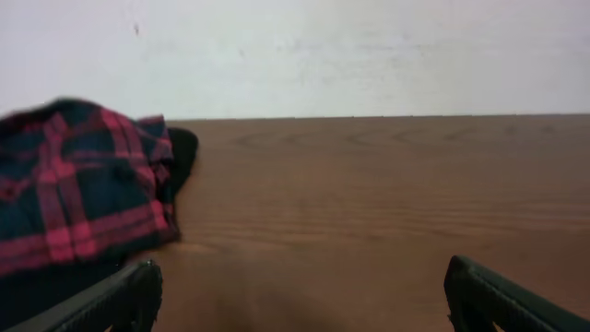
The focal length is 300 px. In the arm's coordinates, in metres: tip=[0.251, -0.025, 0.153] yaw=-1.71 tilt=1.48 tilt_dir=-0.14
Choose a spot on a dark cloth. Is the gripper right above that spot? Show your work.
Dark cloth: at (87, 208)
Where the gripper would land: below the image
Error right in the image ~ -0.176 m
Error up in the image ~ 0.133 m
Image right, in the arm's axes = (cos(yaw), sin(yaw)) = (cos(-1.71), sin(-1.71)) = (-0.139, -0.990)
Image up, in the arm's axes = (-sin(yaw), cos(yaw)) = (0.990, -0.139)
Move = error right * image right + error up * image up = -0.176 * (-0.139, -0.990) + 0.133 * (0.990, -0.139) = (0.156, 0.156) m
New position = tip + move = (0.251, -0.025) + (0.156, 0.156) = (0.407, 0.131) m
Length of the move = sqrt(0.156**2 + 0.156**2) = 0.221 m
Lined up (within 0.02 m)? 0.221 >= 0.02, so no
